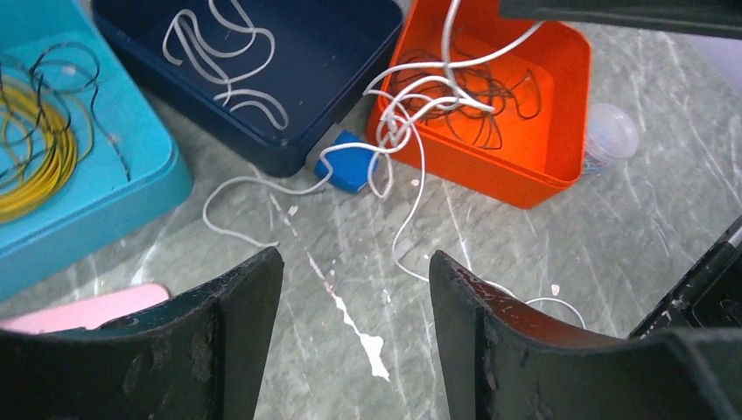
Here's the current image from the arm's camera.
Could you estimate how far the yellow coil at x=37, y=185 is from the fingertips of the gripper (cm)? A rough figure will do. The gap is 25 centimetres.
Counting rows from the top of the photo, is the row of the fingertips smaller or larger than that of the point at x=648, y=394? The row number is smaller for the fingertips.
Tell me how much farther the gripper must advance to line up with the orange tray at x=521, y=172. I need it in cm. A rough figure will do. About 14 centimetres, forward only.
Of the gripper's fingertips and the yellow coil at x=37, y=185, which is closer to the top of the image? The yellow coil at x=37, y=185 is closer to the top edge than the gripper's fingertips.
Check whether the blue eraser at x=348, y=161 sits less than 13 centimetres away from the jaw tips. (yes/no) No.
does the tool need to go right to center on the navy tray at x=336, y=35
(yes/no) No.
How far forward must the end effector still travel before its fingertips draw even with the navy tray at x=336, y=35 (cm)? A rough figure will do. 29 centimetres.
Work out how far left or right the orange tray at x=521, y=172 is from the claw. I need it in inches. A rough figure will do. That's 5 inches right.
